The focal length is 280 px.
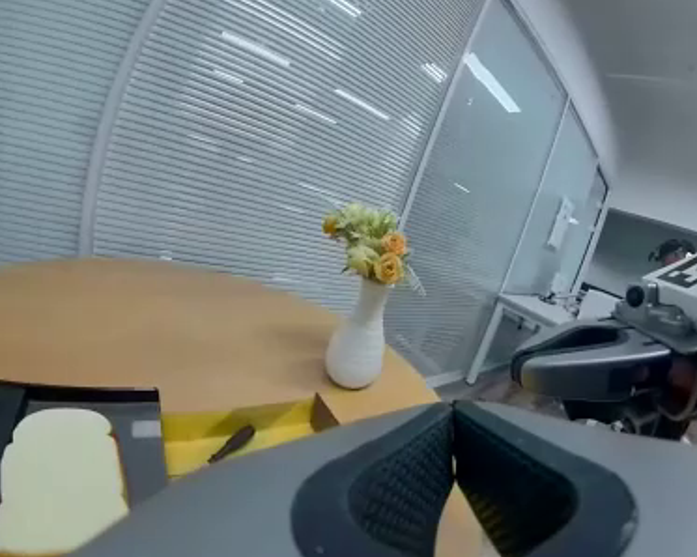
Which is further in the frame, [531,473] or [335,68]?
[335,68]

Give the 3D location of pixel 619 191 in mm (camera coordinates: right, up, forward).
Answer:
(3299, 1090, 2316)

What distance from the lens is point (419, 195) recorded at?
1.20 m

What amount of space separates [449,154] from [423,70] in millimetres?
399

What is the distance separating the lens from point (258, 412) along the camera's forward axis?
36.6cm

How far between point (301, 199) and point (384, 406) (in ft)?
2.48

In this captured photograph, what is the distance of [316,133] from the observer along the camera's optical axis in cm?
92.8

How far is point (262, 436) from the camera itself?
365mm

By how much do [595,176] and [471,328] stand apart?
2.25 m

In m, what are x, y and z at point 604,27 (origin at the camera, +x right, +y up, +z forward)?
(1.917, 2.143, 1.135)

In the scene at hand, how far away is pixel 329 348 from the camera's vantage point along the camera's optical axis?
1.710 feet

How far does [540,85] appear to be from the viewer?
4.065 feet

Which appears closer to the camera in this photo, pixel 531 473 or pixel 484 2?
pixel 531 473

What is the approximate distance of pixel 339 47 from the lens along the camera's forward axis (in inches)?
32.29

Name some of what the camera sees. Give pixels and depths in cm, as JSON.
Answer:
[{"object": "box", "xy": [277, 421], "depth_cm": 38.4}, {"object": "screwdriver", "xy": [230, 442], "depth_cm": 32.9}]

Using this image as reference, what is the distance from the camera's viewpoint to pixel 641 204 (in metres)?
2.08

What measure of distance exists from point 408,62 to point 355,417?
1.20 meters

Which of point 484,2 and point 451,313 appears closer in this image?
point 484,2
